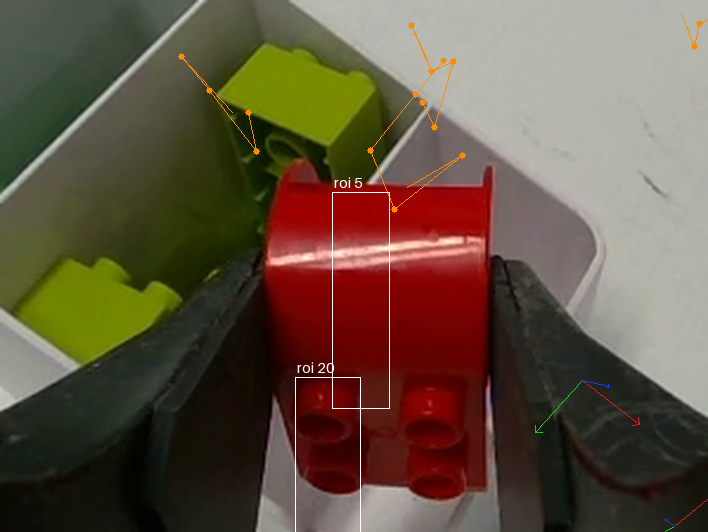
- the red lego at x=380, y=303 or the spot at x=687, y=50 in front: the red lego at x=380, y=303
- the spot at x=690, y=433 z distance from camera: 78mm
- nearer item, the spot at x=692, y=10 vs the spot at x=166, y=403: the spot at x=166, y=403
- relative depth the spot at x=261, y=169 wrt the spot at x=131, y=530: 160mm
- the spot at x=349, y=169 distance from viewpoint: 211mm
